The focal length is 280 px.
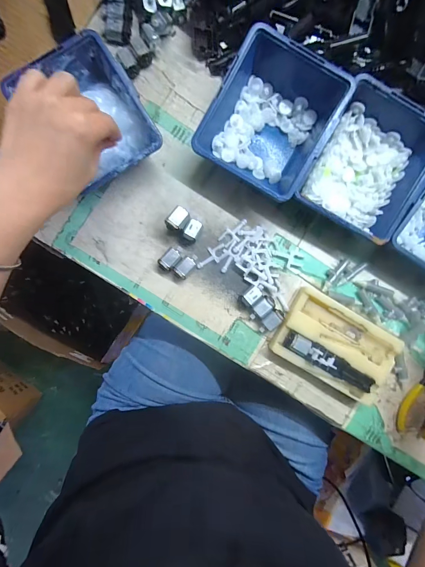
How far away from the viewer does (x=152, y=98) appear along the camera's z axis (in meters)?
0.332

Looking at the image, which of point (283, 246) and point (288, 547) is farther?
point (283, 246)

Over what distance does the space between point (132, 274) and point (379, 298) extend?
308 millimetres

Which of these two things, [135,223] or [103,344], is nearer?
[135,223]

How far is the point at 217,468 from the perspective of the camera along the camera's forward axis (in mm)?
281

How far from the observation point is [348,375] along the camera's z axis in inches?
13.08

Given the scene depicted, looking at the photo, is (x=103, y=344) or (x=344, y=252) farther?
(x=103, y=344)

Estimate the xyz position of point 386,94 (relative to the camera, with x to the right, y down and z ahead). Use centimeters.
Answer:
(18.1, -19.6, 28.6)

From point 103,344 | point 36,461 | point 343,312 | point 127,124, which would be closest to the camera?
point 127,124

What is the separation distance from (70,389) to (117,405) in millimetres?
793

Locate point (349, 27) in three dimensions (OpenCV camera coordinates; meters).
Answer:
(0.154, -0.288, 0.311)

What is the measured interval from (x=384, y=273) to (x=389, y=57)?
0.838ft

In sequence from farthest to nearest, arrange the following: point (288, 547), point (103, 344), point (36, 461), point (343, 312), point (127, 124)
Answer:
point (36, 461), point (103, 344), point (343, 312), point (127, 124), point (288, 547)

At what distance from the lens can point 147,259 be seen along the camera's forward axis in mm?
332

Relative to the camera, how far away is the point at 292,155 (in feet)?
1.116

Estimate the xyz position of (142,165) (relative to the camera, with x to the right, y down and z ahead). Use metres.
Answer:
(-0.085, -0.141, 0.332)

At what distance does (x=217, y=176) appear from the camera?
13.36 inches

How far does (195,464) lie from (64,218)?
309 millimetres

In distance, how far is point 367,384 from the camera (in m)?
0.332

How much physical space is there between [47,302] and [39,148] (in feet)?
1.829

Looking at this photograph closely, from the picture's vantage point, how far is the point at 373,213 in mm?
326

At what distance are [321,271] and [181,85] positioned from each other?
0.287 m

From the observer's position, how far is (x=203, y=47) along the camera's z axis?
32.8cm
